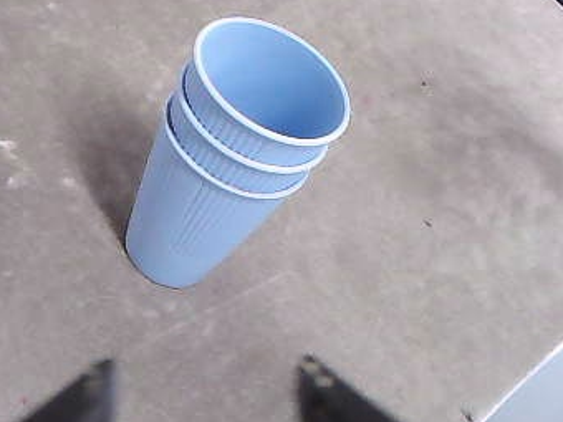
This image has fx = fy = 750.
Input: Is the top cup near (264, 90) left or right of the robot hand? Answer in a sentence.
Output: From the hand's current position, the top cup near (264, 90) is to the right.
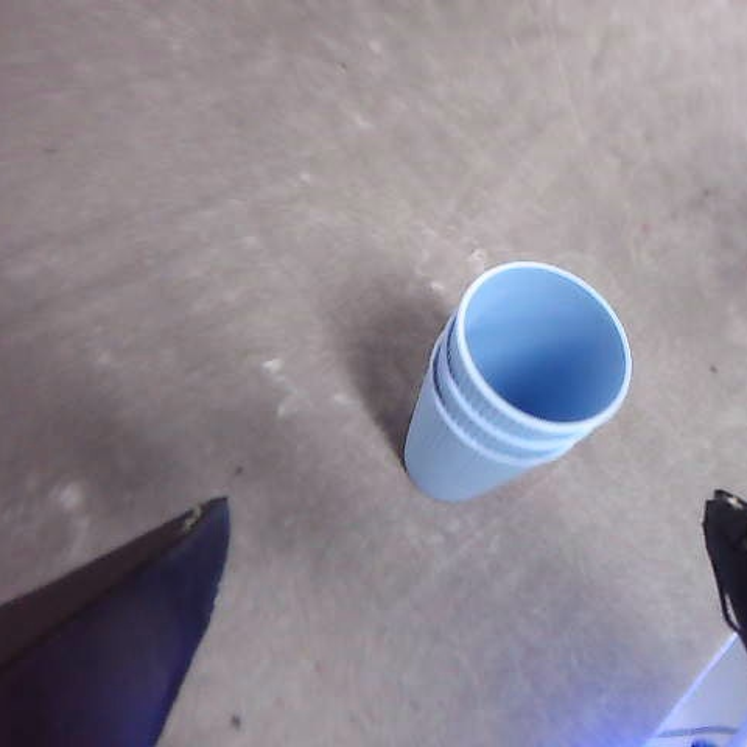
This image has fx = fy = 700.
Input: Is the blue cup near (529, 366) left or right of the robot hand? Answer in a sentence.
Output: From the hand's current position, the blue cup near (529, 366) is to the right.
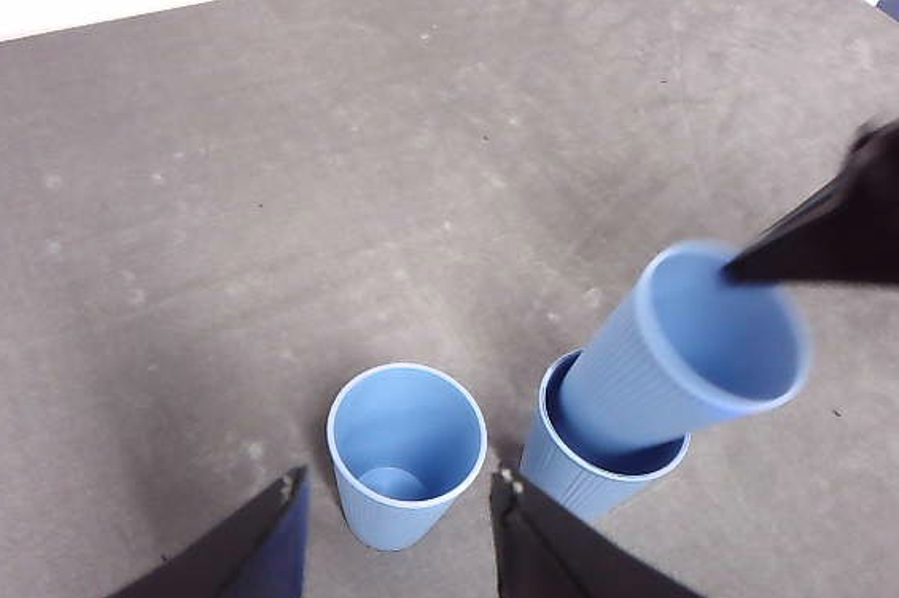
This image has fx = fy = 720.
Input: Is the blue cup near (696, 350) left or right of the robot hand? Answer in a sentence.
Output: From the hand's current position, the blue cup near (696, 350) is to the right.
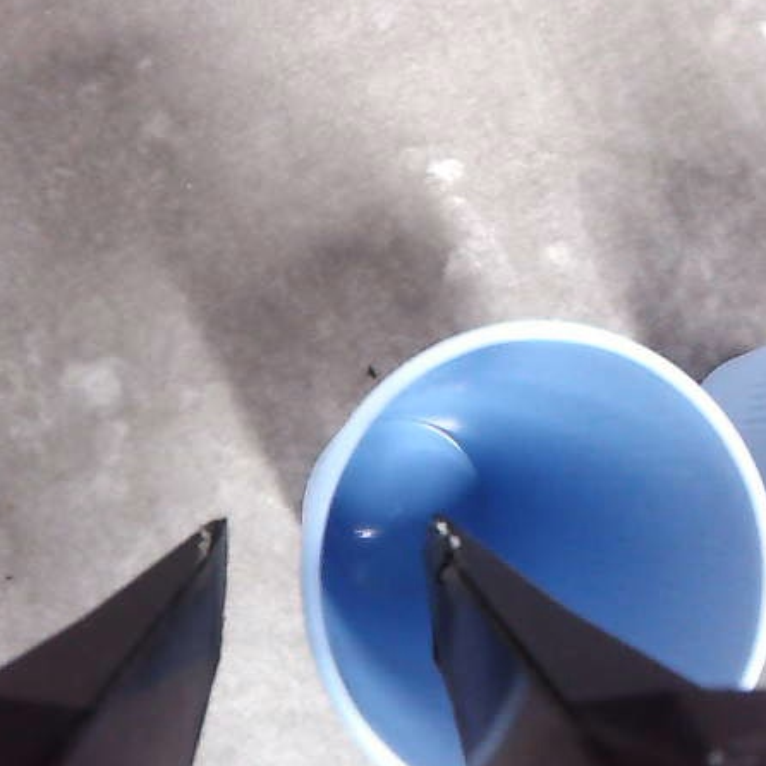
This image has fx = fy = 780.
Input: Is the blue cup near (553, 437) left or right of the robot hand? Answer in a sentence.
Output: From the hand's current position, the blue cup near (553, 437) is to the right.
